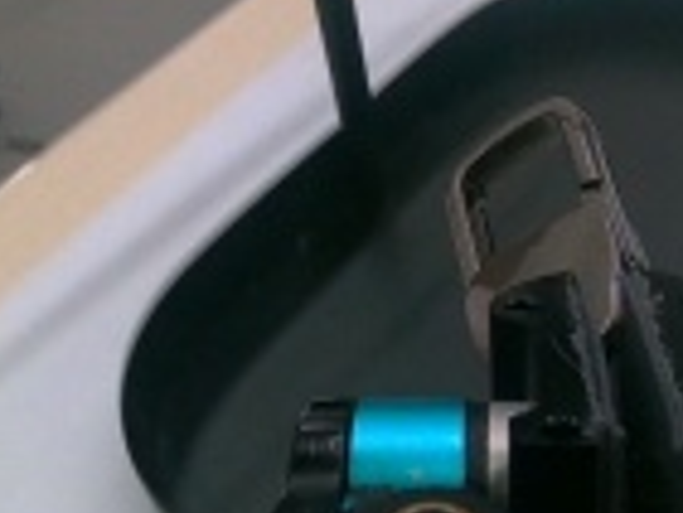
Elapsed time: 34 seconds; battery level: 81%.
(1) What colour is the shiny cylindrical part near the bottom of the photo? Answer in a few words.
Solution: Bright cyan blue
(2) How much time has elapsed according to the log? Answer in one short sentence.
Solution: The elapsed time is 34 seconds.
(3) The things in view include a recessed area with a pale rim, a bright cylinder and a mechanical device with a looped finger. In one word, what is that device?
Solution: Gripper
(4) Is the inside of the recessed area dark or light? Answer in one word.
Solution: Dark
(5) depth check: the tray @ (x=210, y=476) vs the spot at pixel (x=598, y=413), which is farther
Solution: tray @ (x=210, y=476)
